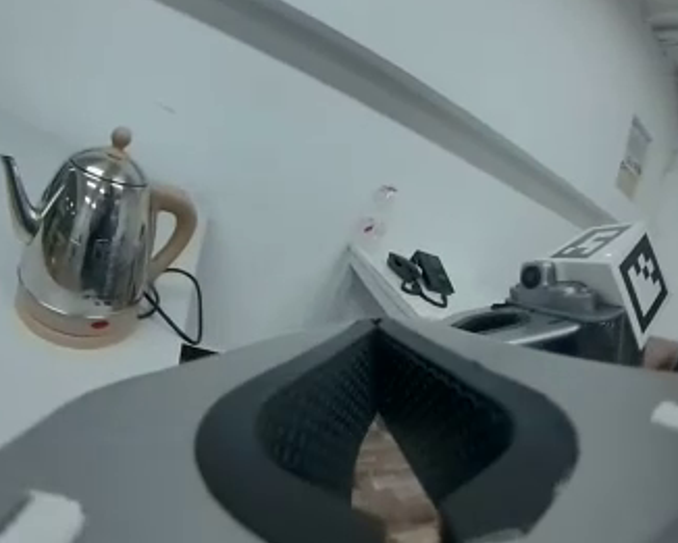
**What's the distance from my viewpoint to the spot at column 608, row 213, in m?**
1.691 meters

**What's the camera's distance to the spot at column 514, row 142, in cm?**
124.0 centimeters

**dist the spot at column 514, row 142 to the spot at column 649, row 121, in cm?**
163.7 centimeters

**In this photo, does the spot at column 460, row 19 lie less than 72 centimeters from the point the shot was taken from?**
no

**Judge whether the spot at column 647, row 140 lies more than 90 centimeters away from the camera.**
yes

